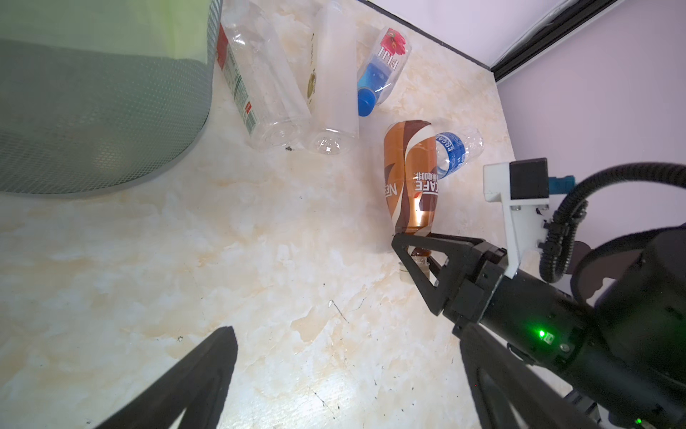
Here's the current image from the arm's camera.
Would a sideways shift to the camera's left take the gripper away from or toward the red flower at (393, 43)?
a) away from b) toward
a)

Hand placement for shoving the brown coffee bottle at (408, 174) toward the gripper: right or left side of it, from the camera's view?
a) right b) left
a)

If this photo were flipped vertically, would the brown coffee bottle at (408, 174) appear on the left or right side of the gripper?
a) left b) right
b)

Which vertical rule-of-thirds line is the blue-labelled bottle at (454, 149) farther from: left or right?
a) left b) right
a)

Which side of the image has the blue-labelled bottle at (454, 149) in it, left or right?
a) right b) left
a)

